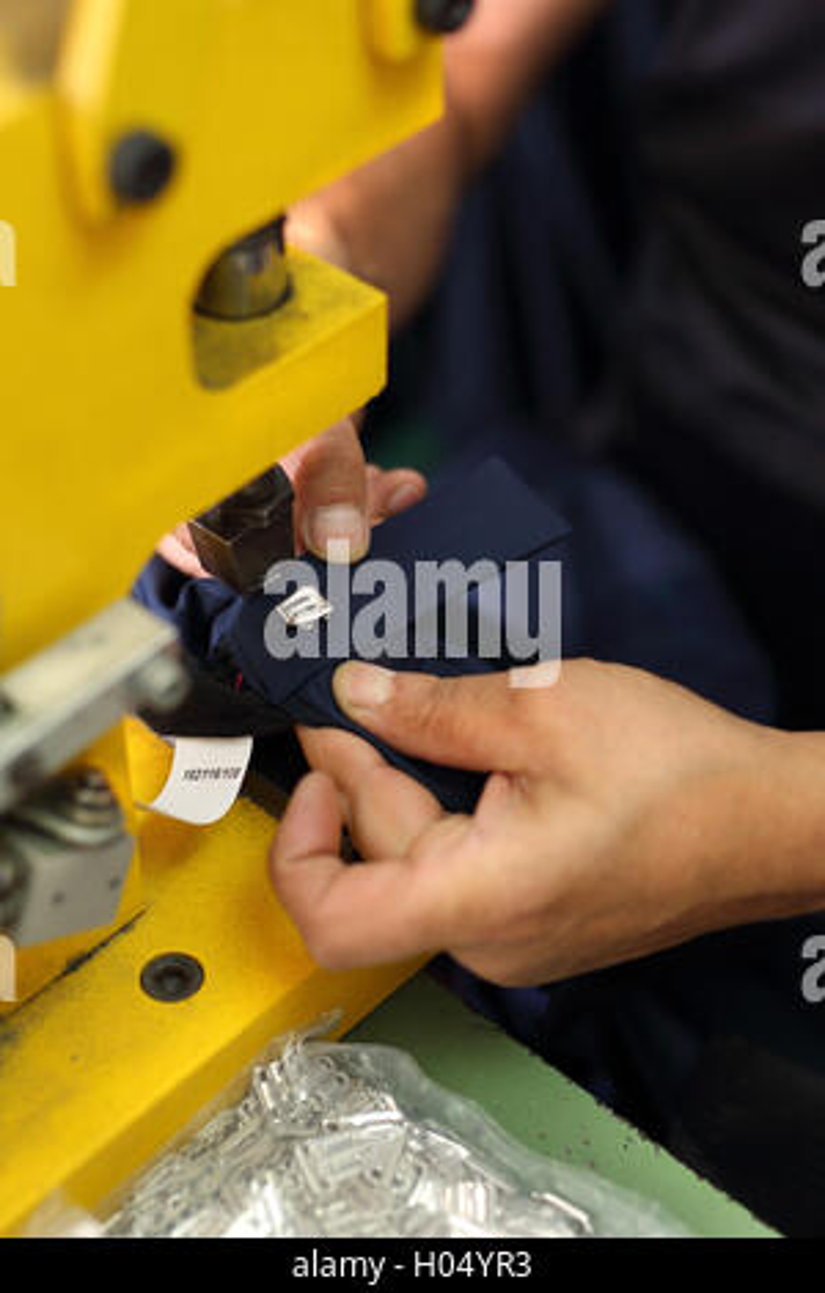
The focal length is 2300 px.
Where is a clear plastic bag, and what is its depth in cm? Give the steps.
Location: (367, 1165)
Edges: (169, 1154), (680, 1231)
Size in pixels = √((680 - 169)² + (1231 - 1154)²) = 517 px
True size ≈ 17.0 cm
Distance = focal length × true size / size in pixels = 2300 × 17.0 / 517 = 75.6 cm
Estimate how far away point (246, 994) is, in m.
0.793
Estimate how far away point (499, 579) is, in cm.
85.7
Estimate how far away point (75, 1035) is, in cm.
78.0
